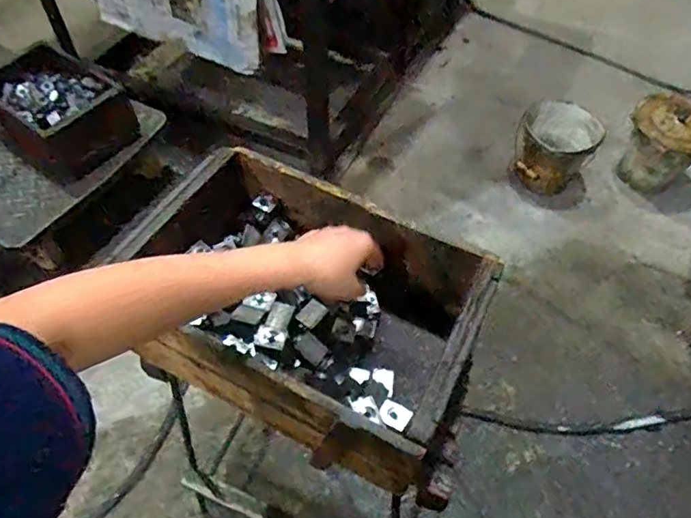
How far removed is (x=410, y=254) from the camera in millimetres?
616

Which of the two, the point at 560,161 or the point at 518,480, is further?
the point at 560,161

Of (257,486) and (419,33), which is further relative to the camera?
(419,33)

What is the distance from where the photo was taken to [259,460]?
123.7cm

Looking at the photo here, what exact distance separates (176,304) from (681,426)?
54.65 inches

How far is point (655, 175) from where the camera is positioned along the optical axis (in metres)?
1.732

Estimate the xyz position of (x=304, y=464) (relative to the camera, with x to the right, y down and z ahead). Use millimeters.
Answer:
(-94, 471, 1229)

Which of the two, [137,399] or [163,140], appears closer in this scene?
[137,399]

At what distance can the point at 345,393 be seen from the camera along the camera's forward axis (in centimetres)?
54.7

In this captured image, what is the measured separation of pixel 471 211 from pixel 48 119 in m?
1.245

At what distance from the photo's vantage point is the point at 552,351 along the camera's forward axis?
1.454m

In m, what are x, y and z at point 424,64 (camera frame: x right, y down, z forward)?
(0.349, -0.861, 2.359)

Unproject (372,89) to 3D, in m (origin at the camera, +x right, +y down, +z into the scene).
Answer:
(0.112, -0.703, 2.211)

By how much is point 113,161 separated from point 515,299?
1.277 m

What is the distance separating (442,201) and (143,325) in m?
1.564

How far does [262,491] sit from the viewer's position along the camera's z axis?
121.8 centimetres

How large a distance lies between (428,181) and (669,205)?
0.832 m

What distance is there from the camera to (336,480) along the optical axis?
121.2cm

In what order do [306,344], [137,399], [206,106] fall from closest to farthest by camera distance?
1. [306,344]
2. [137,399]
3. [206,106]

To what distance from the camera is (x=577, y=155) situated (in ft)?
5.441

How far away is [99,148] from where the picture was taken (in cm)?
159.9

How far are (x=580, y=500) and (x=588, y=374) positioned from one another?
0.343 m

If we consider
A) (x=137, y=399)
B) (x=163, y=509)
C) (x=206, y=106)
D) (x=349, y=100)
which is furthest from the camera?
(x=349, y=100)
